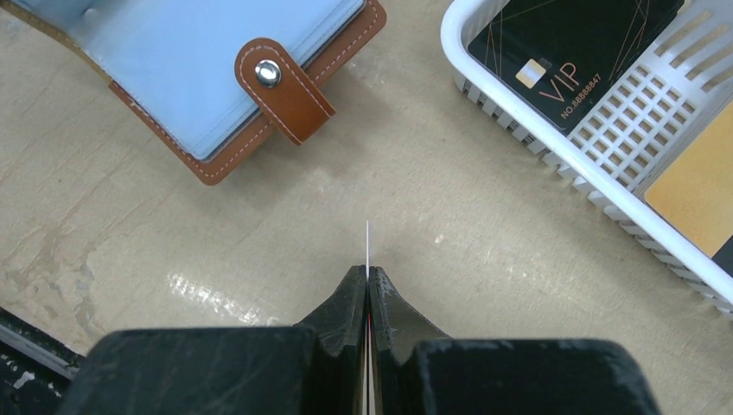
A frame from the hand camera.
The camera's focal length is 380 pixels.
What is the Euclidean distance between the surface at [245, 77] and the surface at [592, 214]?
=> Roughly 170mm in a straight line.
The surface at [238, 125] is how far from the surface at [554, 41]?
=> ~137mm
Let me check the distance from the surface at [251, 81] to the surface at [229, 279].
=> Roughly 104mm.
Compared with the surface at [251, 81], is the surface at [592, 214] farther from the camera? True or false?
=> true
